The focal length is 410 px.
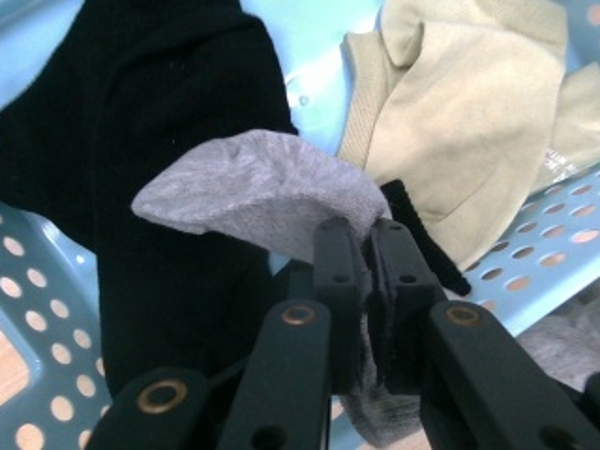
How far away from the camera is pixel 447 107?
7.45 inches

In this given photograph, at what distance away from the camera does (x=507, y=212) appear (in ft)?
0.551

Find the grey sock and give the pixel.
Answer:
(267,194)

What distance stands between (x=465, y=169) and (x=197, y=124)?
0.405 feet

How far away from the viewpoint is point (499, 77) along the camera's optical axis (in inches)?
7.42

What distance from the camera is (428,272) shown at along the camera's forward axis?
82mm

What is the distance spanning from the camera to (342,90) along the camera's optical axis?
0.633 feet

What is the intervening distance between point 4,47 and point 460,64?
0.200 meters

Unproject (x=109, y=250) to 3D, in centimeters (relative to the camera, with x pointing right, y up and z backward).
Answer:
(-7.8, -1.0, -17.0)

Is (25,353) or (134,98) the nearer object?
(25,353)

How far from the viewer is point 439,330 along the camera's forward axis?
0.222ft

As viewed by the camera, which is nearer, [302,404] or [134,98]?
[302,404]

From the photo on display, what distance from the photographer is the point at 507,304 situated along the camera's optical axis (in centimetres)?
13.0

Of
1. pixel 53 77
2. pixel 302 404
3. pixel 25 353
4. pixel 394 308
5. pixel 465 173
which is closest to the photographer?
pixel 302 404

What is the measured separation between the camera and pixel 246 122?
0.175 m

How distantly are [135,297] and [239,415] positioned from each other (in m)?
0.134

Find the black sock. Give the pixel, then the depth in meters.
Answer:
(147, 141), 0.173 meters

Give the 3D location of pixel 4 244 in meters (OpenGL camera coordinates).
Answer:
(-0.112, -0.007, -0.160)

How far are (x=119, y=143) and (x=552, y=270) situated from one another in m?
0.170
